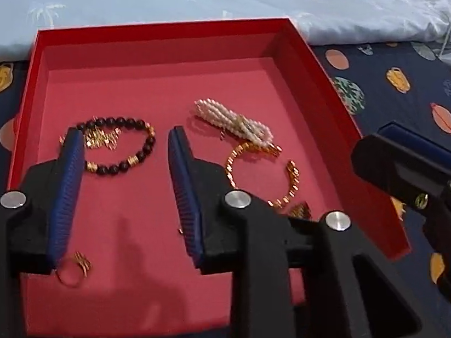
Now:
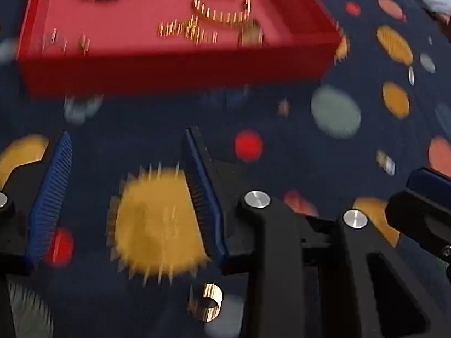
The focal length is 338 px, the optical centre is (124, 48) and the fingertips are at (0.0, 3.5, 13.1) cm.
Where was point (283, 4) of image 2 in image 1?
[336, 164]
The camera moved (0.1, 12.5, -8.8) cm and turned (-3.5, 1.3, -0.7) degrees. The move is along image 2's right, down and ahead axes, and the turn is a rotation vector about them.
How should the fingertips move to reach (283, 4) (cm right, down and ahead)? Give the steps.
Same point in image 1: (336, 164)
Lens distortion: too large to triangulate
Depth by eye ~ 31.4 cm
Right of the camera ~ 16.0 cm
Down from the camera ~ -4.5 cm
From the fingertips = (right, down, depth) - fingertips = (16.0, -4.5, 31.4) - (0.0, 3.5, 13.1) = (16.0, -8.0, 18.3) cm
Is that point where the fingertips would close? no
